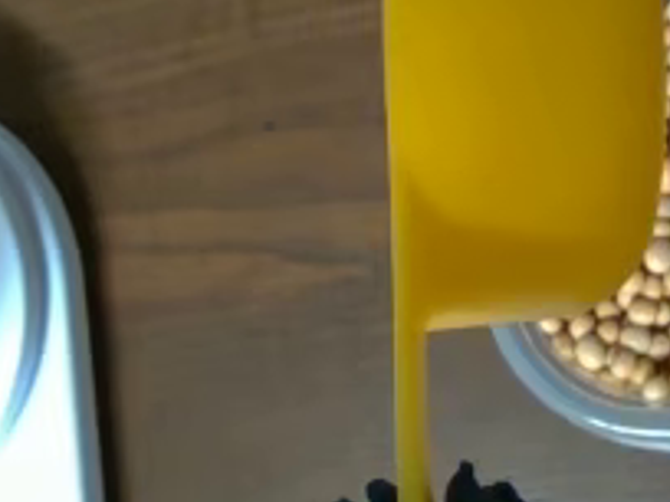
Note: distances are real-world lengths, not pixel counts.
Measure the straight-line distance from the point at 267,198 to the point at 284,142.
0.8 inches

Measure the straight-line distance from the point at 37,293 to the point at 73,369.
[A] 2.1 inches [B] 0.6 inches [C] 4.2 inches [D] 1.1 inches
D

Measure the straight-line distance from the point at 110,342 to the point at 510,352.
[A] 19.7 inches [B] 11.6 inches [C] 6.8 inches
C

What distance is the point at 284,142 from the camera at?
[A] 14.0 inches [B] 7.9 inches [C] 4.5 inches
A

Less than 24 inches between the lens and the point at 37,293?
[A] Yes [B] No
A

